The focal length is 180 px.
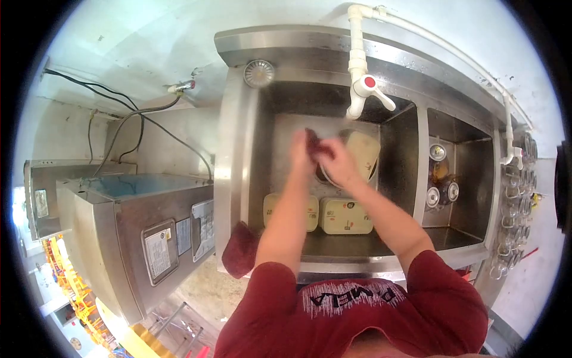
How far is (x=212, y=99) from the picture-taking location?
2.302ft

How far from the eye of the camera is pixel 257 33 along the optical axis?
1.117ft

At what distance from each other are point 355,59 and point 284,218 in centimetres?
32.3

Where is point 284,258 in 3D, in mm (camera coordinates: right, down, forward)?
(-13, 143, 348)

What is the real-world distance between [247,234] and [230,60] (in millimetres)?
457

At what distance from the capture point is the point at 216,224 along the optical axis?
1.436 ft

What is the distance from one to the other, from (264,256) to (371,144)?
1.686ft

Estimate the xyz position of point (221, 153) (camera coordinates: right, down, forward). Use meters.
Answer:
(-0.170, -0.084, 0.422)

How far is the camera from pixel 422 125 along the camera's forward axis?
0.401 meters

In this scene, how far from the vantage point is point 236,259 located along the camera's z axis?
428 mm

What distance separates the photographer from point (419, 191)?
1.359ft

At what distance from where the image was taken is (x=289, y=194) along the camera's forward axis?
395 millimetres

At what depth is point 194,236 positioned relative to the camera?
448mm

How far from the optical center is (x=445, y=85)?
299 mm

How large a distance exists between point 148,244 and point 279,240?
0.878 ft

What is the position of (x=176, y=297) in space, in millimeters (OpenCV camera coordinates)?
(-1097, 1059, 1265)
